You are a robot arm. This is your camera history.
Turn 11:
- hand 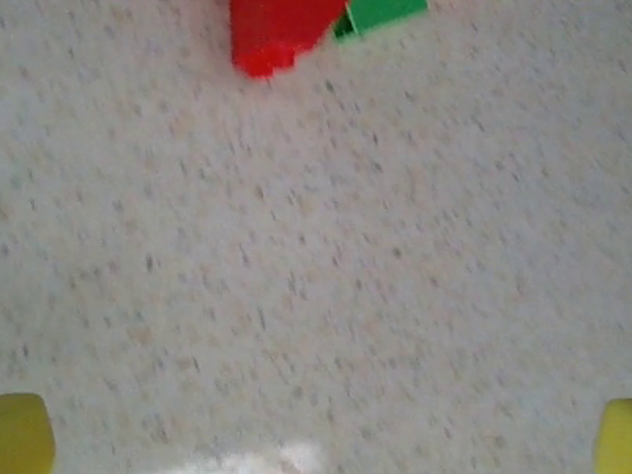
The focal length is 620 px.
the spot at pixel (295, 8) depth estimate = 0.195 m
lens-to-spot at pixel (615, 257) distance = 0.335 m
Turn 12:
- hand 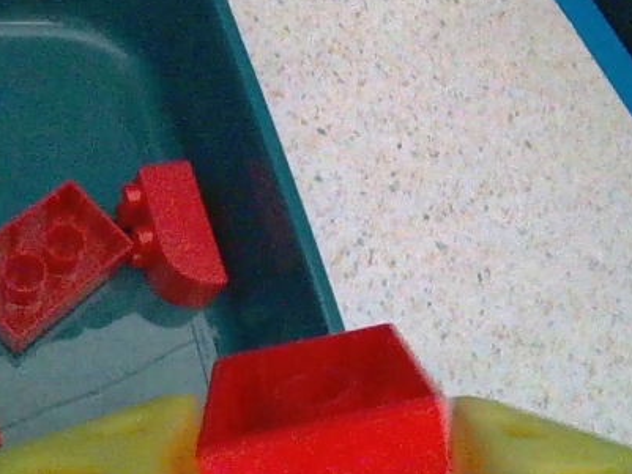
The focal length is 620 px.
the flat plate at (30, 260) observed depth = 0.196 m
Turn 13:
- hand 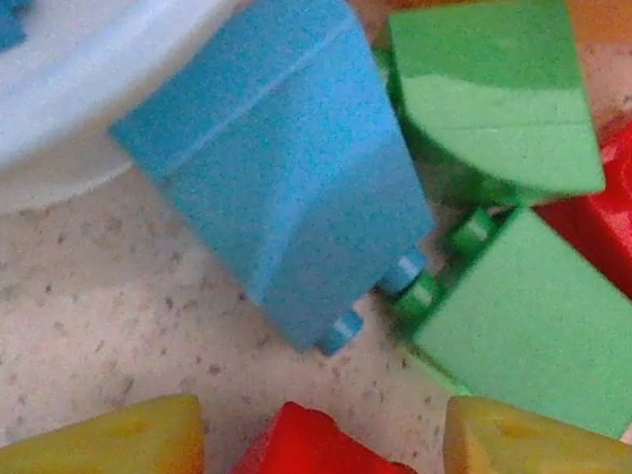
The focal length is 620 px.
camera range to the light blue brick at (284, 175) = 0.077 m
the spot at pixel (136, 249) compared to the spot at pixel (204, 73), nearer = The spot at pixel (204, 73)
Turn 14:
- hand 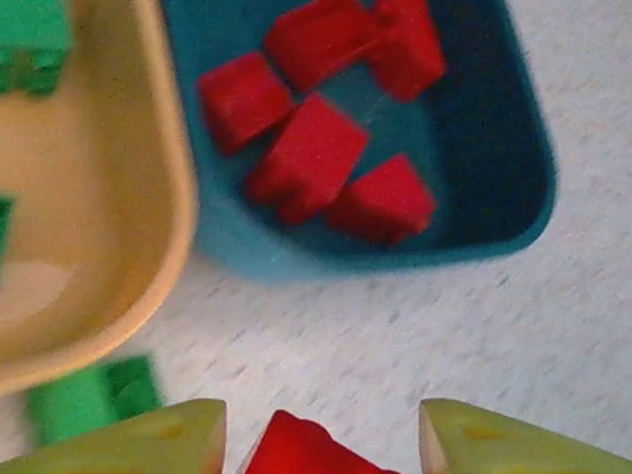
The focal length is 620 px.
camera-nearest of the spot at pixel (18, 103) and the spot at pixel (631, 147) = The spot at pixel (18, 103)
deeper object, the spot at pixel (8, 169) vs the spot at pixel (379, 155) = The spot at pixel (379, 155)
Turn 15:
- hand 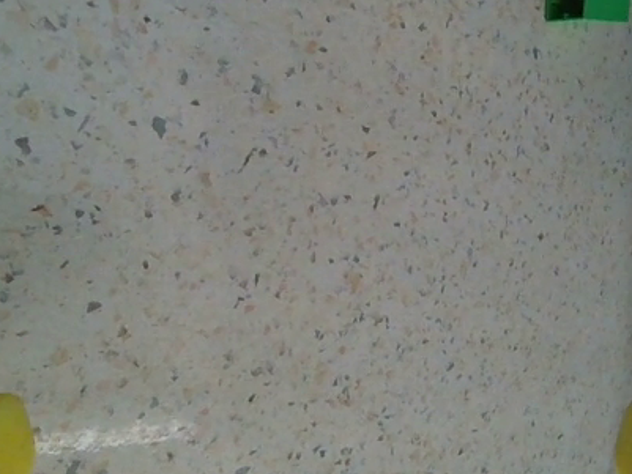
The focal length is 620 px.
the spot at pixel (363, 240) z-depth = 0.179 m
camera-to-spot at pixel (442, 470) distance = 0.232 m
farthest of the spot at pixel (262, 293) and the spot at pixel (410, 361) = The spot at pixel (410, 361)
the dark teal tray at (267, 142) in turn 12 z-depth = 0.200 m
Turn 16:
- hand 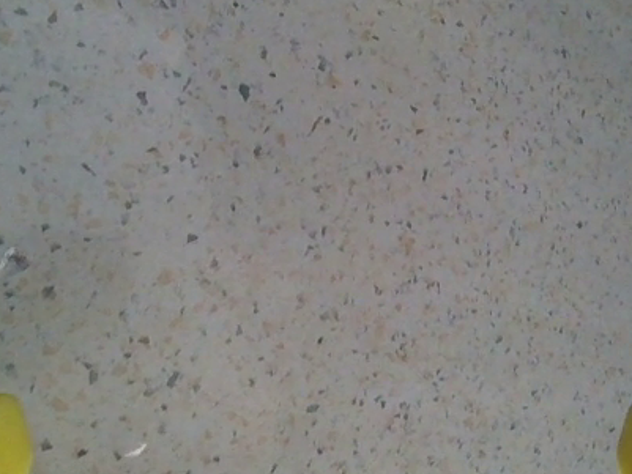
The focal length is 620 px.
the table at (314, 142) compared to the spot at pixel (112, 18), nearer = The spot at pixel (112, 18)
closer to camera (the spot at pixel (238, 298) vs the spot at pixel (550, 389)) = The spot at pixel (238, 298)
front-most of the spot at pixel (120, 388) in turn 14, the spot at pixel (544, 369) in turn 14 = The spot at pixel (120, 388) in turn 14
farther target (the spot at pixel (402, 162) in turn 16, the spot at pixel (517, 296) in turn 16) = The spot at pixel (517, 296) in turn 16
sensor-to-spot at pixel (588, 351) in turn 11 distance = 0.327 m
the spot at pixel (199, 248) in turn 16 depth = 0.154 m
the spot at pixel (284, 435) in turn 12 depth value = 0.084 m
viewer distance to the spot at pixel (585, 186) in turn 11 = 0.320 m
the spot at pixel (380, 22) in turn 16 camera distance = 0.183 m
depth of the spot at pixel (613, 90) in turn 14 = 0.423 m
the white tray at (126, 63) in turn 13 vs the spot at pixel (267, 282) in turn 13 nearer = The white tray at (126, 63) in turn 13
